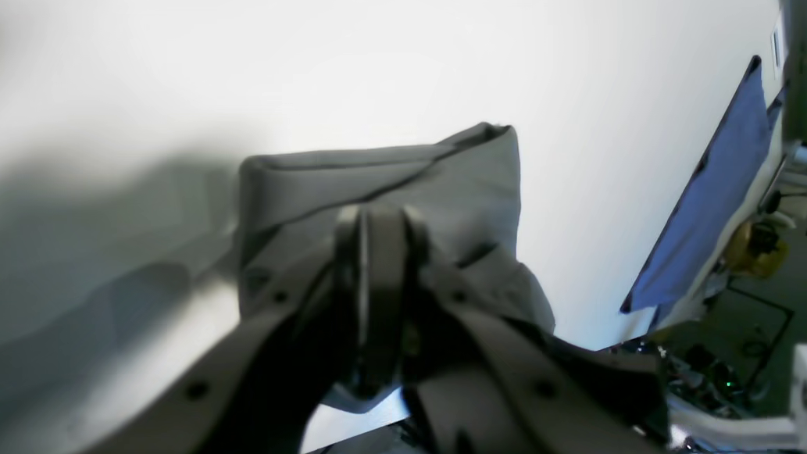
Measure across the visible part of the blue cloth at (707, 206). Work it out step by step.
Actual span ≈ 49.3 cm
Opposite edges: (655, 305), (764, 99)
Apparent span = √((764 − 655)² + (305 − 99)²) = 233 px
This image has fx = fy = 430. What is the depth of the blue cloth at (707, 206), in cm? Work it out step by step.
Depth = focal length × actual span / apparent span = 430 × 49.3 / 233 = 91.0 cm
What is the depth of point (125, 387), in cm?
22.8
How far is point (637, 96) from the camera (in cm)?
48.4
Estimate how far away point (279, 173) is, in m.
0.222
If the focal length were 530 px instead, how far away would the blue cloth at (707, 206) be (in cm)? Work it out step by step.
Depth = focal length × actual span / apparent span = 530 × 49.3 / 233 = 112.1 cm
